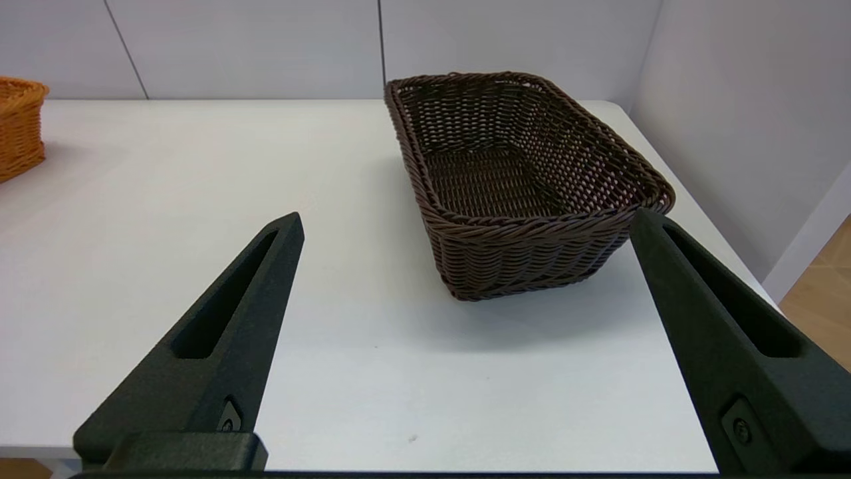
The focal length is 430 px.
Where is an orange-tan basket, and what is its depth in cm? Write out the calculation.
Pixel: (20, 127)
Edges: (24, 80), (24, 171)
Apparent span = 171 - 80 = 91 px
Actual span ≈ 11.6 cm
Distance = focal length · actual span / apparent span = 430 · 11.6 / 91 = 54.8 cm
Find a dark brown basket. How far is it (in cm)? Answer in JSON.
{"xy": [518, 180], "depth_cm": 47.8}
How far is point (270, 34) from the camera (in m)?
0.621
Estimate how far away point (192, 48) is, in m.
0.639
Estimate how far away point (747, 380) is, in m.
0.074
